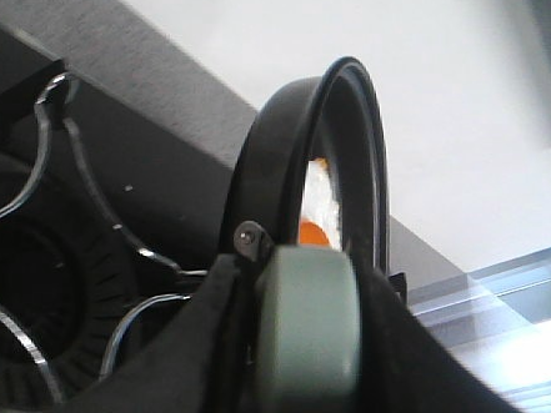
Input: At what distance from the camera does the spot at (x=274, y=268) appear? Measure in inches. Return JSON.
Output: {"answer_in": 4.2}
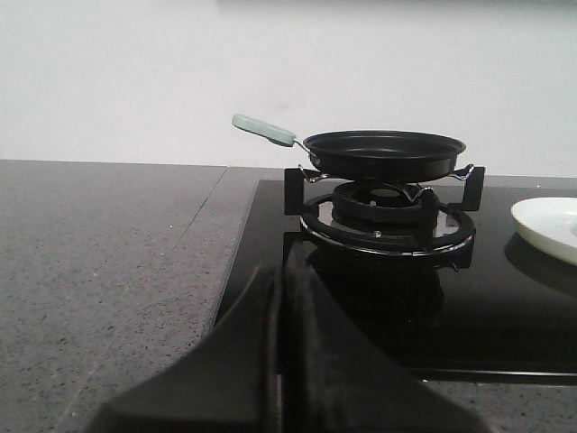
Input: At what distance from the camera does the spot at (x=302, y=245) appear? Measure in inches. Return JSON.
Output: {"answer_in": 16.3}
